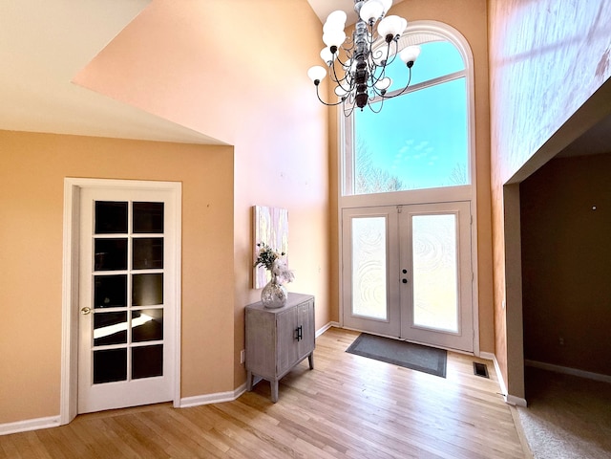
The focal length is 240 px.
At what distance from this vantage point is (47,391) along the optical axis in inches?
83.5

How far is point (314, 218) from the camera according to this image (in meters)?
4.05

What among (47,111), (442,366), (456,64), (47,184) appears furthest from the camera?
(456,64)

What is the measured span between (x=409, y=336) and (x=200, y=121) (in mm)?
4020

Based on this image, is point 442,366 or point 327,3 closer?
point 442,366

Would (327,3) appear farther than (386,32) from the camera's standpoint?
Yes

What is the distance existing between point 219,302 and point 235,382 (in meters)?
0.85

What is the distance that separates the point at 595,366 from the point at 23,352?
578cm

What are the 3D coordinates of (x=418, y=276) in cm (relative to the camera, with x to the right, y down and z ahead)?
(176, 74, 372)

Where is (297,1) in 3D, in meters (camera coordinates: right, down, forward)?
(-0.12, -3.49, 3.67)

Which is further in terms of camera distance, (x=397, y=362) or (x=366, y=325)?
(x=366, y=325)

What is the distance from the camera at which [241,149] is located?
2.63 m

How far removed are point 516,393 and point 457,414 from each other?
658 millimetres

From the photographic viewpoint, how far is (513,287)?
2338 mm

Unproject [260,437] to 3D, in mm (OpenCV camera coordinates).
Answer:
(-378, 1729, 1994)

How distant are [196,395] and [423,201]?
150 inches

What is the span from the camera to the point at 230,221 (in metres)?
2.51

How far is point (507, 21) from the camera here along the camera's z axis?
227 centimetres

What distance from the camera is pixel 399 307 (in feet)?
12.6

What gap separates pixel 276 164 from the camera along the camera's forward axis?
3213mm

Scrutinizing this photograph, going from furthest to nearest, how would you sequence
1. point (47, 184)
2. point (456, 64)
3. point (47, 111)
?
point (456, 64), point (47, 184), point (47, 111)

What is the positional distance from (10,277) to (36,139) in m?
1.22

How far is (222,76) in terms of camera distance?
2451 millimetres
